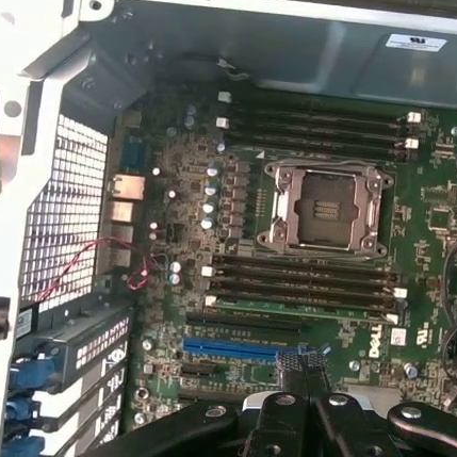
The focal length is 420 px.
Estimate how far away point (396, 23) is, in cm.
19.3
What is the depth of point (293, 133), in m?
0.337
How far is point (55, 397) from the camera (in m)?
0.226
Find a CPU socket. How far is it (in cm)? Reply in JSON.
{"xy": [325, 203], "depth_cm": 33.5}
